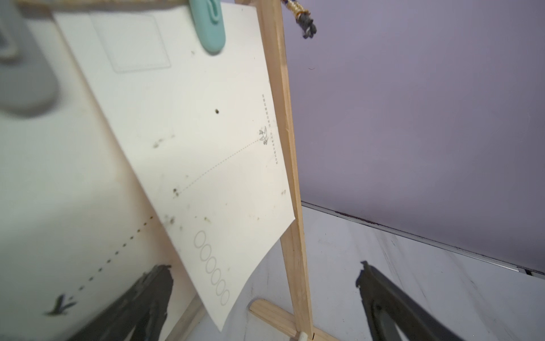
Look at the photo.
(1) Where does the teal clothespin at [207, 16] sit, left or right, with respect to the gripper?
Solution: Left.
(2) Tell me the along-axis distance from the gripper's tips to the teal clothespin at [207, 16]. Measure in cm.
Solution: 4.5 cm.
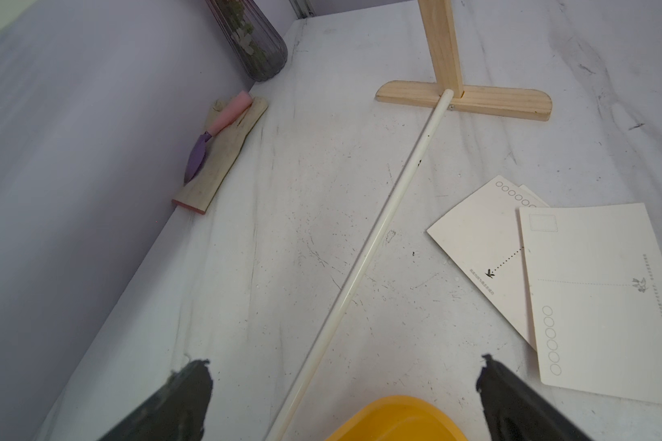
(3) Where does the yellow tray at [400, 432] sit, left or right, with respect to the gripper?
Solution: Right.
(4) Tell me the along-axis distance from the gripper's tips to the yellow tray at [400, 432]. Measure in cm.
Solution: 6.9 cm.
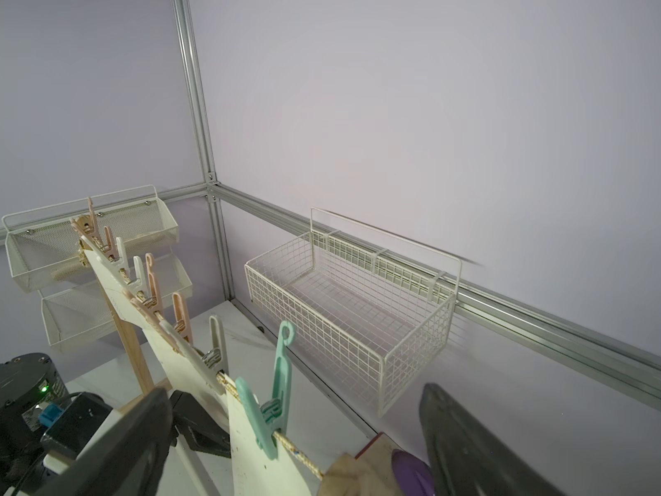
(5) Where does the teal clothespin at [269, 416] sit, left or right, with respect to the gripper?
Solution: Left.
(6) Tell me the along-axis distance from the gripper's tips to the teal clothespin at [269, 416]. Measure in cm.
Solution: 4.1 cm.
